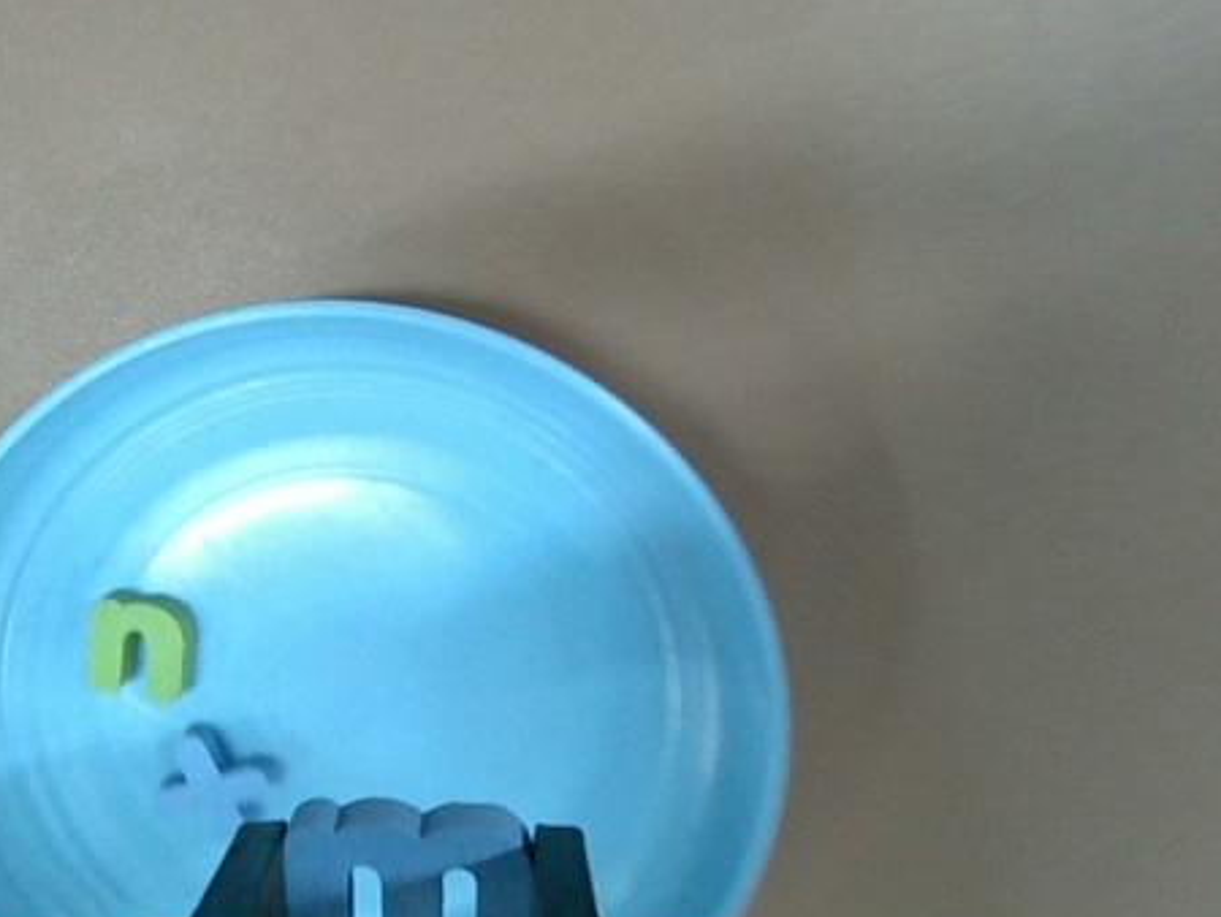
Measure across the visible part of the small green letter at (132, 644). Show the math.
Physical size ≈ 2.5 cm
Opposite edges: (89, 639), (194, 653)
Size in pixels = √((194 - 89)² + (653 - 639)²) = 106 px
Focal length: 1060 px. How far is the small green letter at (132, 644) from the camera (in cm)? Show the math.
Distance from the camera = focal length · physical size / size in pixels = 1060 · 2.5 / 106 = 25.0 cm
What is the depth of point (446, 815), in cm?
15.2
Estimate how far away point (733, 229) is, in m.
0.23
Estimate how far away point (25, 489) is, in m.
0.23
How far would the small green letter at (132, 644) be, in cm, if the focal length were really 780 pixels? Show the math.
Distance from the camera = focal length · physical size / size in pixels = 780 · 2.5 / 106 = 18.4 cm
